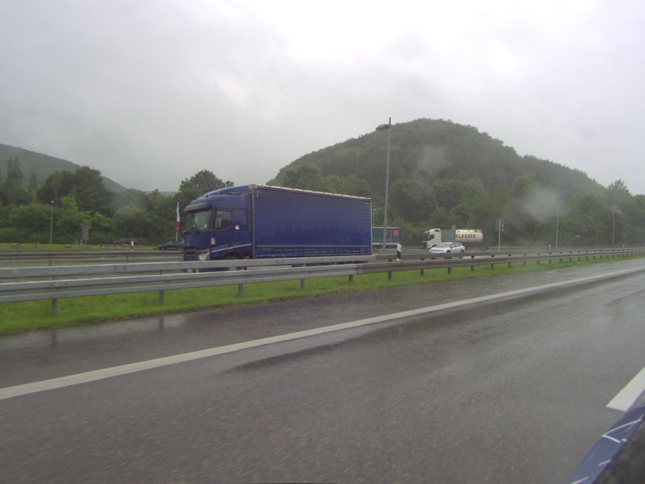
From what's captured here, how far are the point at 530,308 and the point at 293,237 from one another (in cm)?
1163

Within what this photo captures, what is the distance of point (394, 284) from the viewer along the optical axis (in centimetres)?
1272

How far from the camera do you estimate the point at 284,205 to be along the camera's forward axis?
1855cm

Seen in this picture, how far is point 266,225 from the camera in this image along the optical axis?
1778 cm

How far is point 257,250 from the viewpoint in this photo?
17424mm

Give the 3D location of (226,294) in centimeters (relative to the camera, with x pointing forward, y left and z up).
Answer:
(941, 229, -120)

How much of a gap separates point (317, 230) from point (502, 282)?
8911 millimetres

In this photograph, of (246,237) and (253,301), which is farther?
(246,237)

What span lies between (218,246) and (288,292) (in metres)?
7.17

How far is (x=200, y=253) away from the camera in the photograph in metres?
16.1

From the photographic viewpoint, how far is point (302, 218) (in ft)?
63.4

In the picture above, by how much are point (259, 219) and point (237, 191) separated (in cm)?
198

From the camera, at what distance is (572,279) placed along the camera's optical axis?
15.9 metres

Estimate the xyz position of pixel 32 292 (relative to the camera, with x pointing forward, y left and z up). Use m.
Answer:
(6.41, 4.89, -0.81)

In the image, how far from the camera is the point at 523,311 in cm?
860

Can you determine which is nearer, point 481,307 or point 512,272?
point 481,307

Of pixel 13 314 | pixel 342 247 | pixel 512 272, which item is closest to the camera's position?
pixel 13 314

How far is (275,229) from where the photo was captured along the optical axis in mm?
18183

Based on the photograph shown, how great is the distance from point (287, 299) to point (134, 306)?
137 inches

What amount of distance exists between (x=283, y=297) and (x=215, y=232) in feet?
24.4

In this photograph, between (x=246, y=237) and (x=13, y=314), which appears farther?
(x=246, y=237)

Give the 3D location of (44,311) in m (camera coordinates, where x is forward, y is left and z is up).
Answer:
(6.81, 4.96, -1.19)

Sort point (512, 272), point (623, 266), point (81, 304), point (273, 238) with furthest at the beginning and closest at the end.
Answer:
1. point (623, 266)
2. point (512, 272)
3. point (273, 238)
4. point (81, 304)
